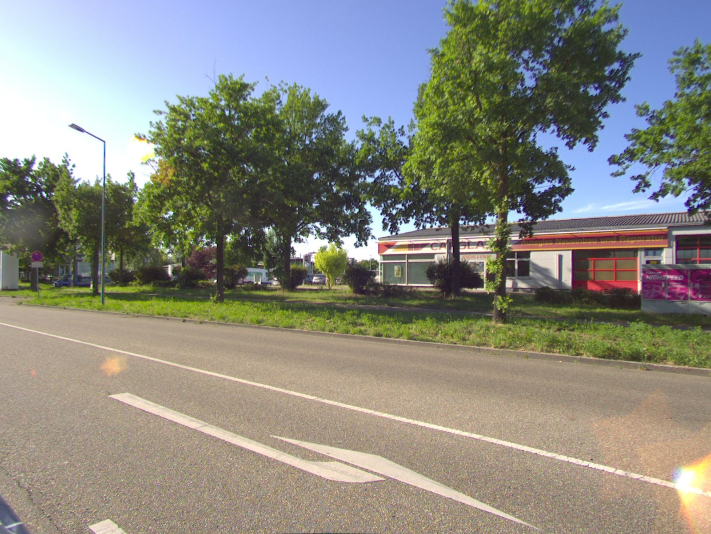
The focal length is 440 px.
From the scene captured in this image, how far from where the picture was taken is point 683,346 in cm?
906

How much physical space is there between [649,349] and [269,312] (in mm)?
11658

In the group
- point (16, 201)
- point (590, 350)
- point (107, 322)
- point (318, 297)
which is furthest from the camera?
point (16, 201)

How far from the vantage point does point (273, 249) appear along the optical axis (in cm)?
1815

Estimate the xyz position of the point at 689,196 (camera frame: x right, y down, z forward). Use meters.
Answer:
(13.91, -2.84, 19.38)

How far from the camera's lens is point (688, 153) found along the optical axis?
15.3 metres

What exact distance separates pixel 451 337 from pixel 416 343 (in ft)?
2.95

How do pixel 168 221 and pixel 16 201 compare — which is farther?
pixel 16 201

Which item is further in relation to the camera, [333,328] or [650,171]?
[650,171]

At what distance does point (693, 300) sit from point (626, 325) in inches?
177

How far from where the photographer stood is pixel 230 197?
52.3ft

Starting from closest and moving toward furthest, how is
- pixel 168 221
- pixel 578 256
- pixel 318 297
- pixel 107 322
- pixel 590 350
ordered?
1. pixel 590 350
2. pixel 107 322
3. pixel 168 221
4. pixel 318 297
5. pixel 578 256

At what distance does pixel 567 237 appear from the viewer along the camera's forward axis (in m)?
29.2

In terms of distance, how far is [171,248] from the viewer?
1948cm

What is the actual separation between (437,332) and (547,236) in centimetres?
2147

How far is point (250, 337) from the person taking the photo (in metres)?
12.0

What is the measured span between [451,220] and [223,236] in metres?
9.24

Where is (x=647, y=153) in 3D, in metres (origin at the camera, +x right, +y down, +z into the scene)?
(11.22, -4.26, 17.79)

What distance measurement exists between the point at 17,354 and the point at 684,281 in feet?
62.1

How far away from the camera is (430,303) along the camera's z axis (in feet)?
67.4

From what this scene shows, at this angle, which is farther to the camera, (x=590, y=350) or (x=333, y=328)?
(x=333, y=328)

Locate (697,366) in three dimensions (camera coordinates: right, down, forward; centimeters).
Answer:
(596, 169, 813)

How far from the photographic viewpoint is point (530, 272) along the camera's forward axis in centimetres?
3051
